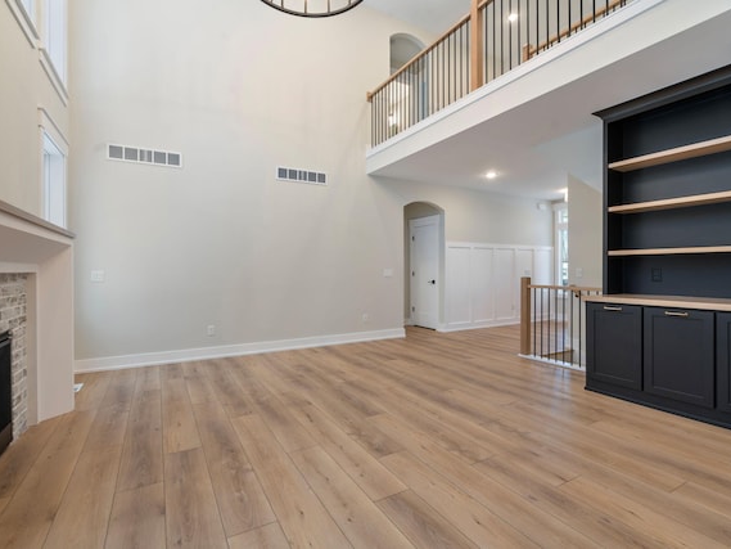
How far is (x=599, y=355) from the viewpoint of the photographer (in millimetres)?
3252

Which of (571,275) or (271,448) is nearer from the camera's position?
(271,448)

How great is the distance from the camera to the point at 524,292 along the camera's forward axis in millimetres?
4641

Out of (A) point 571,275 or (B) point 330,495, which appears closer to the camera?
(B) point 330,495

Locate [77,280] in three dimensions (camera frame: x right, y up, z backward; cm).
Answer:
(-319, -7, -399)

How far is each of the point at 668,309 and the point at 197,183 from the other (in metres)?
5.02

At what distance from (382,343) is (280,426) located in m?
3.01

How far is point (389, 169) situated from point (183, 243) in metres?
3.09

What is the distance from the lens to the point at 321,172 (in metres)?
5.38

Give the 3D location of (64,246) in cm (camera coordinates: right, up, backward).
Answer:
(-225, 21, -270)

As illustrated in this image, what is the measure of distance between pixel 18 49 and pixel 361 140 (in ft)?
13.2

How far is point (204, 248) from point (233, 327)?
3.54 feet

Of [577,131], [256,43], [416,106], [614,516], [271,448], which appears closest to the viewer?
[614,516]

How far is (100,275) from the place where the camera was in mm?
4076

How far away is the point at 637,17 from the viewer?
2.41 metres

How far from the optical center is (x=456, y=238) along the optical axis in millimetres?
6719

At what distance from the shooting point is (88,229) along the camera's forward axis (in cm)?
402

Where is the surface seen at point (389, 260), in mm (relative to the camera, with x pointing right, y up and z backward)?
(408, 237, -5991)

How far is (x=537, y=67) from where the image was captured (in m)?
3.07

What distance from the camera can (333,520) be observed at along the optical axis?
62.5 inches

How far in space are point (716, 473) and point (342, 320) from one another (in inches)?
168

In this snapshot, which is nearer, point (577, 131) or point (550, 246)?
point (577, 131)

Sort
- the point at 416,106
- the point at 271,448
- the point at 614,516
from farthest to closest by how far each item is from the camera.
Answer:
the point at 416,106
the point at 271,448
the point at 614,516
